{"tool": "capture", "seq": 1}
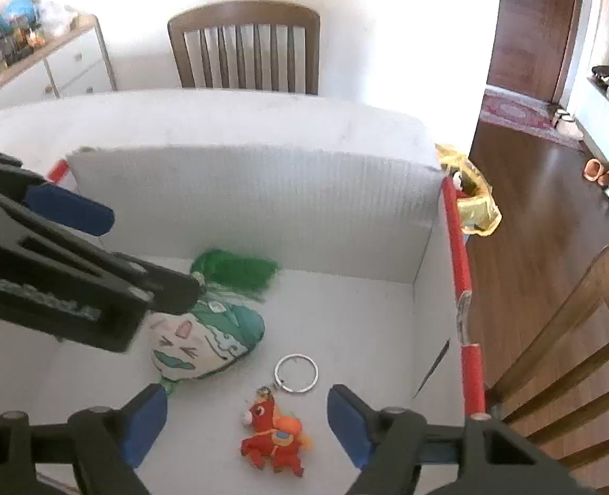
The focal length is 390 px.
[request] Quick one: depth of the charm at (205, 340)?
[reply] 22.5 centimeters.
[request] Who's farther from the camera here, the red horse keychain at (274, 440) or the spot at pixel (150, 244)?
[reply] The spot at pixel (150, 244).
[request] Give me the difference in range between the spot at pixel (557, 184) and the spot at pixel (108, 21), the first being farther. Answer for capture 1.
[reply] 67.0 centimeters.
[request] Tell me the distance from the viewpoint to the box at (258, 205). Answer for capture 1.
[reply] 27.1 centimeters.
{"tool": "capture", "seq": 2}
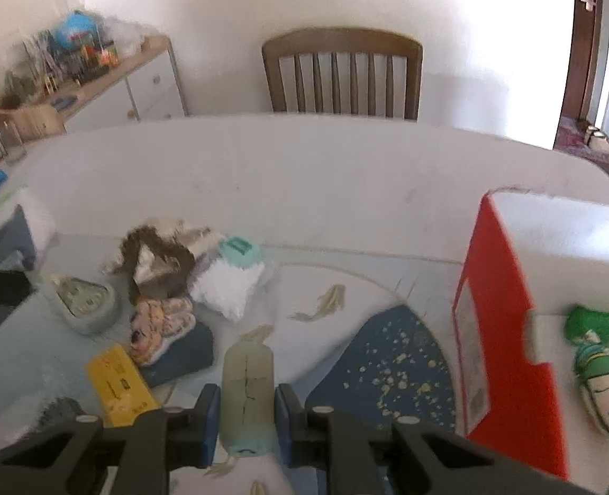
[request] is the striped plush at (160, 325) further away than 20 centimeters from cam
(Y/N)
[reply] Y.
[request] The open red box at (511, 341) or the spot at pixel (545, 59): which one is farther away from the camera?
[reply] The spot at pixel (545, 59).
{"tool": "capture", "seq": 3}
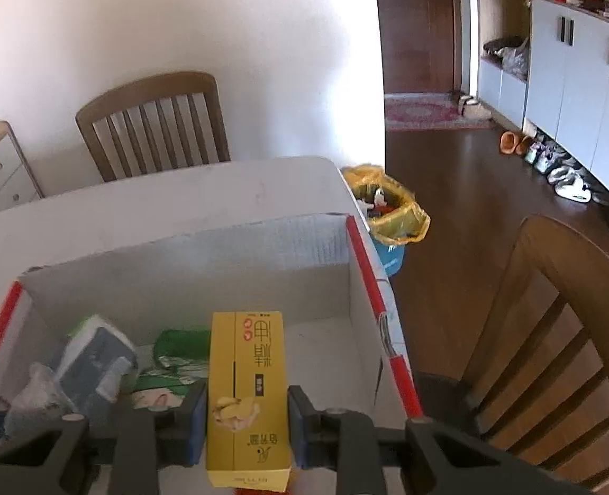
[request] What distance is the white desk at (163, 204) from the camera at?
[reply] 51.5 centimeters.
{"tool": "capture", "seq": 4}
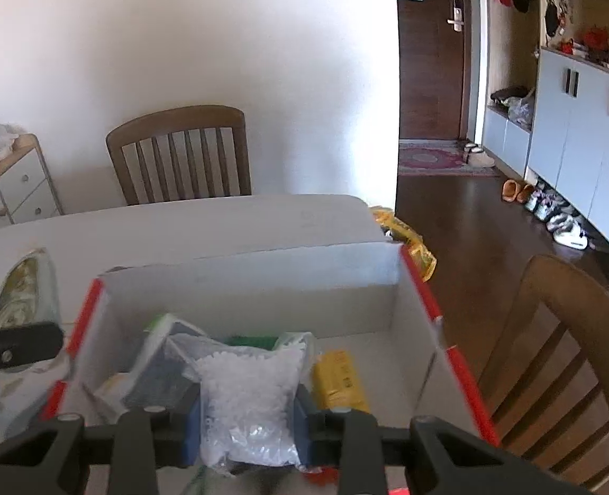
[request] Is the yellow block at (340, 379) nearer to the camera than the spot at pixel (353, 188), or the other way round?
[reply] The yellow block at (340, 379).
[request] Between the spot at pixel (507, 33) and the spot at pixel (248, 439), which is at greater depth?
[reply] The spot at pixel (507, 33).
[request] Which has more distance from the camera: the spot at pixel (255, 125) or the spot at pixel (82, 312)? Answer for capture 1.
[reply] The spot at pixel (255, 125).
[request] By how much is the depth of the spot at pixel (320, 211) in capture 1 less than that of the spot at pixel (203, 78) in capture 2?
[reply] 92.3 centimeters.
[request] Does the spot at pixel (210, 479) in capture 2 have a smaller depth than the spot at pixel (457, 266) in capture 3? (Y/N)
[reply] Y.
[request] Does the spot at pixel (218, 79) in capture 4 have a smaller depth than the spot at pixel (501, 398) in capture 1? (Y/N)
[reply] N.
